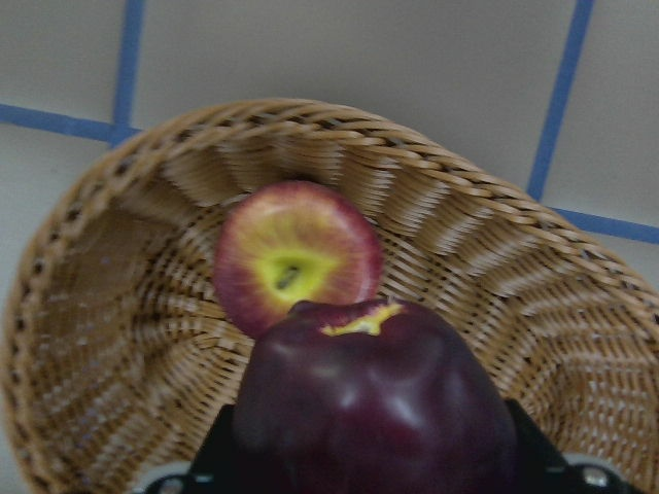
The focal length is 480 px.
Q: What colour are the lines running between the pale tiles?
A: The lines between the tiles are blue.
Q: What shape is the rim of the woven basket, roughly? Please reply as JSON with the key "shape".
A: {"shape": "round"}
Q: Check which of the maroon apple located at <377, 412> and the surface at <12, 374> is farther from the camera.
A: surface at <12, 374>
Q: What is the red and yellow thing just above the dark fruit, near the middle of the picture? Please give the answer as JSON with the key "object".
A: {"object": "apple"}
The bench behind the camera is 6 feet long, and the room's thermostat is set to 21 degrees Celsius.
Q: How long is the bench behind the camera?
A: 6 feet long
